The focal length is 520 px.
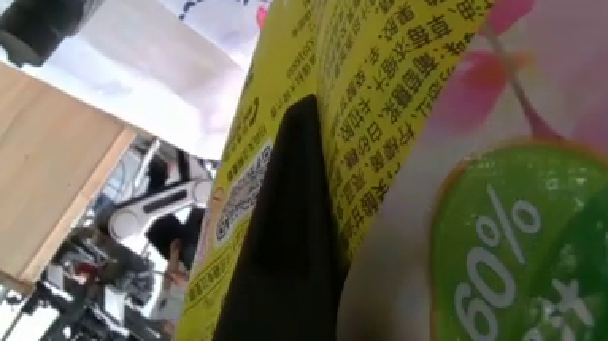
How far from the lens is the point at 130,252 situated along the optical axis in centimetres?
156.8

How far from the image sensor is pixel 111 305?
1.521 meters

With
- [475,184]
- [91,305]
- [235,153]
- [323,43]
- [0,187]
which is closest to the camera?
[475,184]

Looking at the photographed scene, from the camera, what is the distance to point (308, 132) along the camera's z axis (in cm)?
10.5

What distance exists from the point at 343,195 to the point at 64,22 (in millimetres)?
248

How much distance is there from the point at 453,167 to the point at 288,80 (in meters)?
0.062

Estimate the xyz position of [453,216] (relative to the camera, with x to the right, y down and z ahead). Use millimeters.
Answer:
(21, 6, 72)

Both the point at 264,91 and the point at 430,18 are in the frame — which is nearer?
the point at 430,18

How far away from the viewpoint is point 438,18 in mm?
87

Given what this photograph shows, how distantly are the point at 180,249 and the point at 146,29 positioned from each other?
8.554 ft

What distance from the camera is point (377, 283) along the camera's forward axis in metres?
0.081

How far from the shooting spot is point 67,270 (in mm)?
1766

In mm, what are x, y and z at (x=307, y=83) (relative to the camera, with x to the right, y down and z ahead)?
(1, -20, 118)

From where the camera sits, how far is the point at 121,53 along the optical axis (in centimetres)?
35.7

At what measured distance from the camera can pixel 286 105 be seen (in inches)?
4.82

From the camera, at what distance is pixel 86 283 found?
1.607 metres

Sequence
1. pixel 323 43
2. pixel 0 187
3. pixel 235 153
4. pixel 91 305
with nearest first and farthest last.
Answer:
pixel 323 43
pixel 235 153
pixel 0 187
pixel 91 305

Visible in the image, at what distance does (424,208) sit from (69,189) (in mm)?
710

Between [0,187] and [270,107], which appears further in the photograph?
[0,187]

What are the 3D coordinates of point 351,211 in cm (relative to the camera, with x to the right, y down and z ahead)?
(0.8, 0.7, 8.9)

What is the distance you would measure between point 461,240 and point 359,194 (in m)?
0.022

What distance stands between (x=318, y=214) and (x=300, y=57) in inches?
1.91
